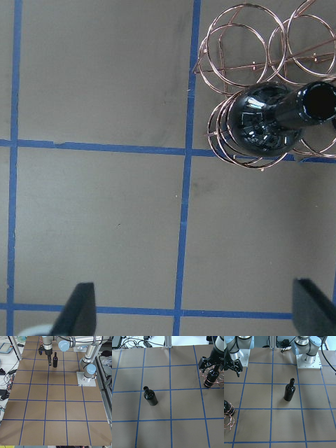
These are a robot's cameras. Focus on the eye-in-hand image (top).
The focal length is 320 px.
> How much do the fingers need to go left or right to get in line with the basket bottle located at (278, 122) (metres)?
Around 0.078 metres right.
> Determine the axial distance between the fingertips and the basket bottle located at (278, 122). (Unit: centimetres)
Close to 11.1 centimetres.
